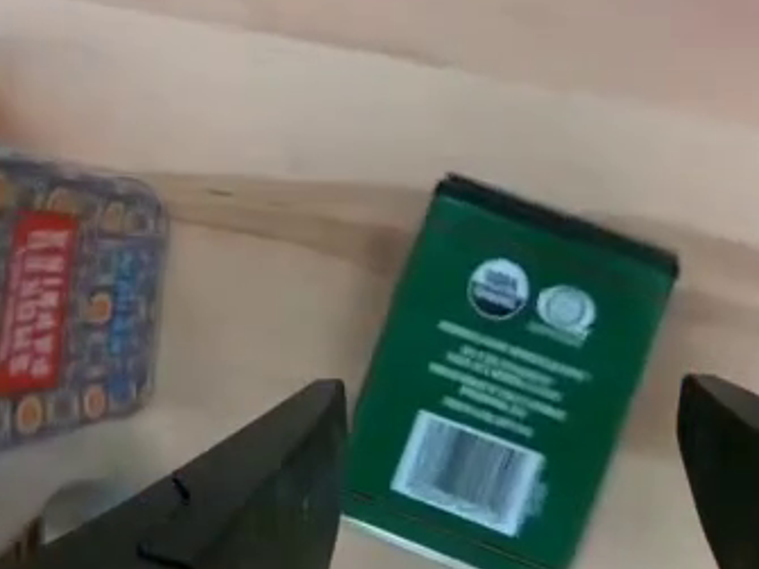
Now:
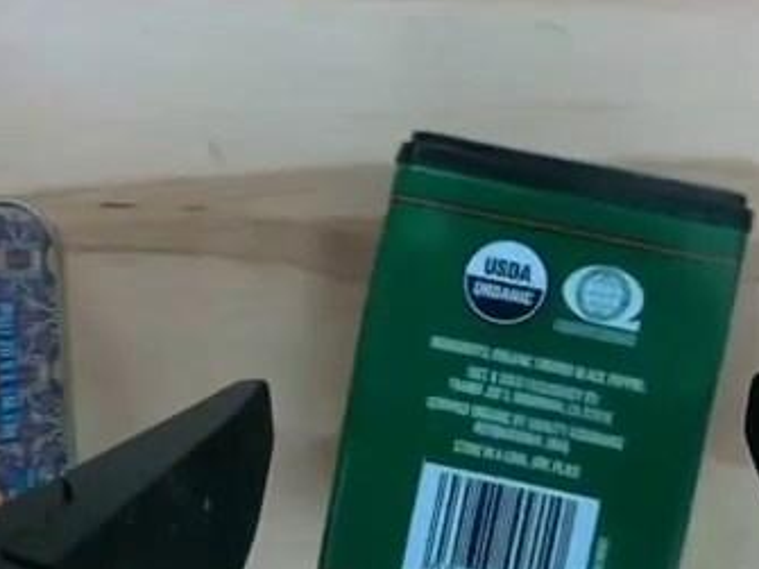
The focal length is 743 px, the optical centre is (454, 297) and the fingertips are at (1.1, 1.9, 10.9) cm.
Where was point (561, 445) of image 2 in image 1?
[520, 411]
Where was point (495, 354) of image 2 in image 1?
[482, 339]
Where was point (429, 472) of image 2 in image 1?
[422, 417]
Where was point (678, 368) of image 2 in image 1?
[612, 368]
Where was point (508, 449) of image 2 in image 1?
[482, 409]
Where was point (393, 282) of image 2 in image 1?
[417, 278]
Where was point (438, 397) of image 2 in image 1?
[437, 364]
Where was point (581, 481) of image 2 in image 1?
[531, 439]
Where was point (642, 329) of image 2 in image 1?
[589, 336]
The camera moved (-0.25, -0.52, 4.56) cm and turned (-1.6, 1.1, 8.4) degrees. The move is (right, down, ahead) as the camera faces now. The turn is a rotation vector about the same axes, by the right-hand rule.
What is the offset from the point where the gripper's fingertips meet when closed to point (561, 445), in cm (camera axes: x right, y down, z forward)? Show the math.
Same point in image 1: (520, 411)
Lens distortion: small
With the camera's turn undone = (520, 411) rotated by (1.6, -1.1, -8.4) degrees = (520, 380)
Disparity in y = 380 − 445 = -65 px
Pixels from centre = 380 − 297 = 83 px
Depth = (focal length × move down − pixels from centre × move ahead) / disparity = (743 × (-0.52) − 83 × 4.56) / (-65) = (-386.36 − 378.48) / (-65) = -764.84 / (-65) = 11.8 cm
Right of the camera = (x − centre x) × depth / focal length = (561 − 454) × 11.8 / 743 = 1.7 cm
Down from the camera = (y − centre y) × depth / focal length = (445 − 297) × 11.8 / 743 = 2.4 cm
From the fingertips = (right, down, depth) − fingertips = (1.7, 2.4, 11.8) − (1.1, 1.9, 10.9) = (0.6, 0.5, 0.9) cm
Is that point where the fingertips would close? maybe
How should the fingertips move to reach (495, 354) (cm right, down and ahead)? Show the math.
Same point in image 1: (482, 339)
Lens distortion: small
With the camera's turn undone = (482, 339) rotated by (1.6, -1.1, -8.4) degrees = (472, 315)
Disparity in y = 315 − 354 = -39 px
Pixels from centre = 315 − 297 = 18 px
Depth = (focal length × move down − pixels from centre × move ahead) / disparity = (743 × (-0.52) − 18 × 4.56) / (-39) = (-386.36 − 82.08) / (-39) = -468.44 / (-39) = 12.0 cm
Right of the camera = (x − centre x) × depth / focal length = (495 − 454) × 12.0 / 743 = 0.7 cm
Down from the camera = (y − centre y) × depth / focal length = (354 − 297) × 12.0 / 743 = 0.9 cm
From the fingertips = (right, down, depth) − fingertips = (0.7, 0.9, 12.0) − (1.1, 1.9, 10.9) = (-0.4, -1.0, 1.1) cm
Is that point where the fingertips would close? maybe
